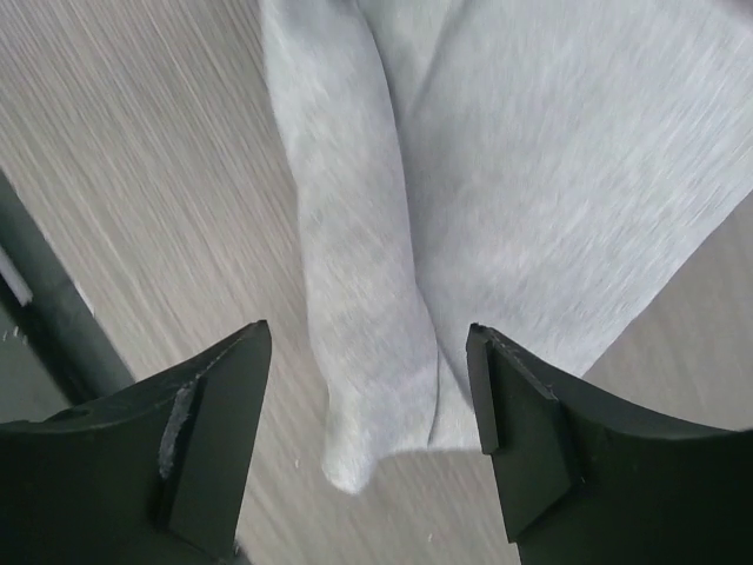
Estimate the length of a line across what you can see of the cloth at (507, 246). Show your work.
Real size ≈ 19.5 cm
Opposite edges: (302, 246), (697, 246)
Size in pixels = 697 - 302 = 395 px
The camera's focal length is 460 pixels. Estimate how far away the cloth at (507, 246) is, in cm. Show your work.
Distance = focal length · real size / size in pixels = 460 · 19.5 / 395 = 22.7 cm
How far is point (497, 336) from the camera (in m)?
0.13
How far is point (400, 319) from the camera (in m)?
0.20
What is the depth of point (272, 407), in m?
0.26
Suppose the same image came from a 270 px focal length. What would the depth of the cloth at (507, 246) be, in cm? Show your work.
Distance = focal length · real size / size in pixels = 270 · 19.5 / 395 = 13.3 cm
